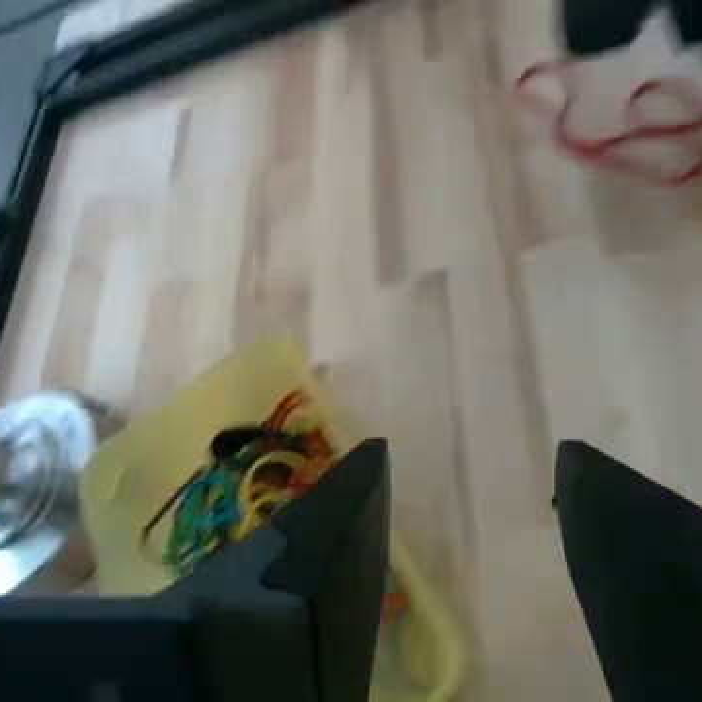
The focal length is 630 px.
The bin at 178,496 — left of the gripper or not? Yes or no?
yes
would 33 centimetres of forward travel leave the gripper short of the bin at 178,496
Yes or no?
no
